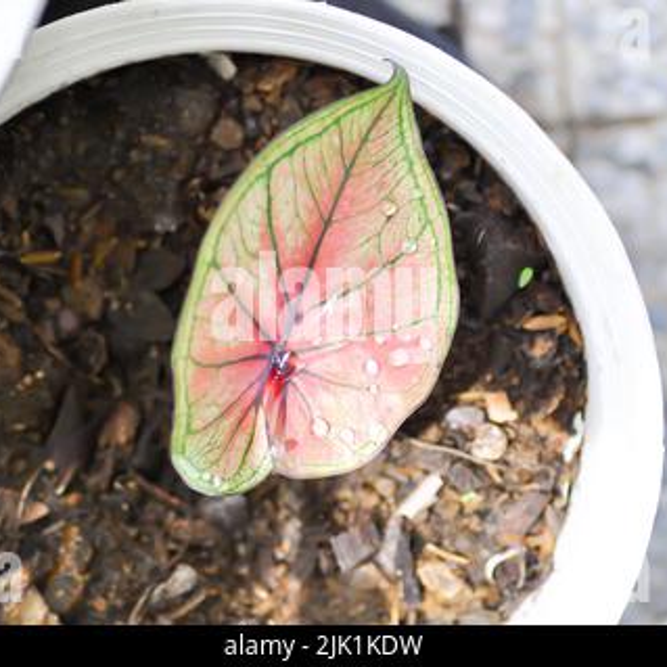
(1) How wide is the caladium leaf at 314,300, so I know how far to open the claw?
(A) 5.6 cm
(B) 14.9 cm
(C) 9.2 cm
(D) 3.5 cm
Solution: A
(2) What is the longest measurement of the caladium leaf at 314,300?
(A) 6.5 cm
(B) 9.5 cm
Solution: B
